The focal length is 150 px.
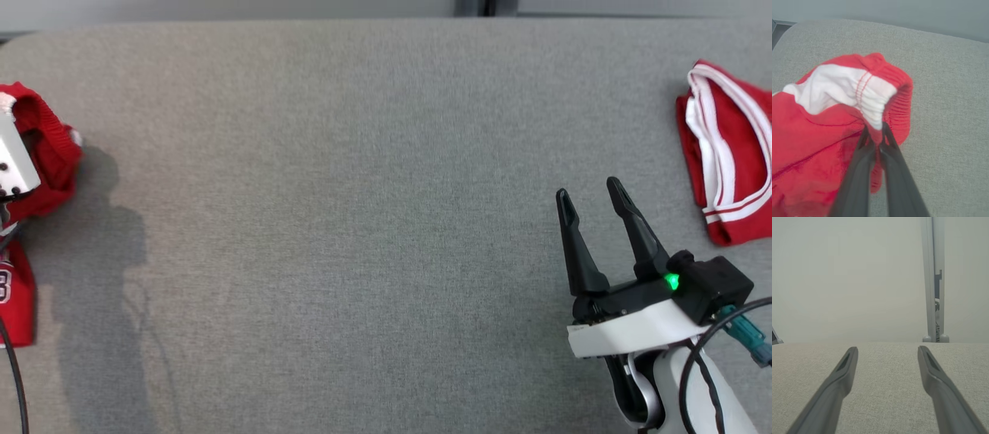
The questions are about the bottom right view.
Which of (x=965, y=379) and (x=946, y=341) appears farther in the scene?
(x=946, y=341)

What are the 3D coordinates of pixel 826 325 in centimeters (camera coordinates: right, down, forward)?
(-28.8, 0.2, 80.4)

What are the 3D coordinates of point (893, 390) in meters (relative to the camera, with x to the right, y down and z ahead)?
(0.019, 0.099, 0.218)

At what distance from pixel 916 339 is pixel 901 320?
113 mm

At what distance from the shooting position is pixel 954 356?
281 millimetres

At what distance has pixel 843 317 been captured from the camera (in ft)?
2.448

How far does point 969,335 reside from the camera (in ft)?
1.926

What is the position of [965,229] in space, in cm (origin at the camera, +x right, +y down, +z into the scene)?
(26.6, -29.9, 46.8)

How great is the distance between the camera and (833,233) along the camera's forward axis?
0.606m

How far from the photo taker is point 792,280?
29.86 inches

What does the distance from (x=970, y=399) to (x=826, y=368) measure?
0.268 meters

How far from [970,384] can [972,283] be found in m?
0.434

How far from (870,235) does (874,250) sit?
0.050 meters

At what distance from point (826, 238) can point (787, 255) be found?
0.772 feet

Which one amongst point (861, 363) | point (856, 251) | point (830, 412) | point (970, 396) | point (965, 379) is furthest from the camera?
point (856, 251)

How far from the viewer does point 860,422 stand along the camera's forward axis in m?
0.179

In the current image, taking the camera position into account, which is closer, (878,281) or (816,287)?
(878,281)

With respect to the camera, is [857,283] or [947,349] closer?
[947,349]

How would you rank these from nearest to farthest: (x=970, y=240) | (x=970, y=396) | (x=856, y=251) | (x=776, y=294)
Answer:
1. (x=970, y=396)
2. (x=970, y=240)
3. (x=856, y=251)
4. (x=776, y=294)

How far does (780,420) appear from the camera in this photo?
20.6cm

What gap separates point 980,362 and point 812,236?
735 mm

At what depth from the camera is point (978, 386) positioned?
0.196 m

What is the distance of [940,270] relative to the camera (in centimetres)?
53.9
